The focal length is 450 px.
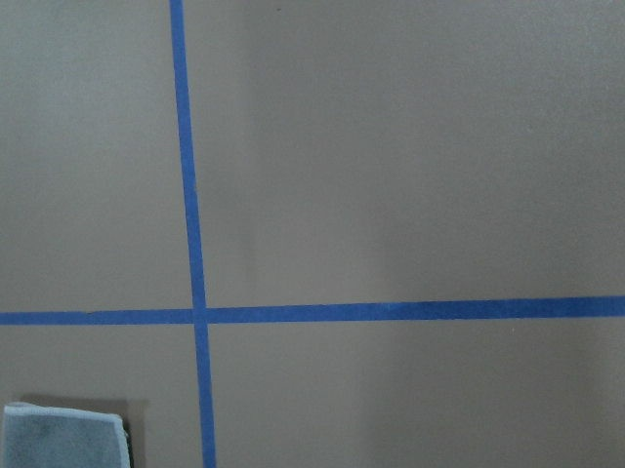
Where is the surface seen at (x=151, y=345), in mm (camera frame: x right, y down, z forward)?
(-111, 78, 311)

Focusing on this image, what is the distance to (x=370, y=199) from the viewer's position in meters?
0.263

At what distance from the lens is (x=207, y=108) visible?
30.0 cm

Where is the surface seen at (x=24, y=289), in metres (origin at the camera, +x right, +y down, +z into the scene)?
(-0.226, 0.045, 0.353)

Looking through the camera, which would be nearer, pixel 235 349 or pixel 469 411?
pixel 469 411

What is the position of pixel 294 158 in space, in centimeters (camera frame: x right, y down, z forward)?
(-1.1, -4.6, 27.9)

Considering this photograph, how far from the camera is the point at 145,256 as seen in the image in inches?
12.37

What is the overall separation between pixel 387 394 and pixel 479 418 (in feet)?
0.165

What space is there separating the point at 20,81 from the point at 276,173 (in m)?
0.238

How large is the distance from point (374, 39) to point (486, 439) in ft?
0.763

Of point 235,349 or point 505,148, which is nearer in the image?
point 505,148

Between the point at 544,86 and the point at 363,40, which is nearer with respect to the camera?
the point at 544,86

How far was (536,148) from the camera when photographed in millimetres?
235

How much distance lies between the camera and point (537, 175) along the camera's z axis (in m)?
0.234

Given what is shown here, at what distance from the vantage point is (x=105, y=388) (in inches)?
12.76

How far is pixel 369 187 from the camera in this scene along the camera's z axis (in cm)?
26.4

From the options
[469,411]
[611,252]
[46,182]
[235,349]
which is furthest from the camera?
[46,182]

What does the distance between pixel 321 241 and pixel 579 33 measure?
0.572ft

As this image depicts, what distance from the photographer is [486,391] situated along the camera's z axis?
0.793 ft

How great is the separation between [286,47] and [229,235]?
0.408 feet

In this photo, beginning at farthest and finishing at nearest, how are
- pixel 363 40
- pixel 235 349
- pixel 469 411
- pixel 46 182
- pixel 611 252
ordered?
pixel 46 182 > pixel 235 349 > pixel 363 40 > pixel 469 411 > pixel 611 252

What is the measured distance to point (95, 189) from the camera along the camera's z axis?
0.331 metres

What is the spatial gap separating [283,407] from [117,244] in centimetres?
16.4
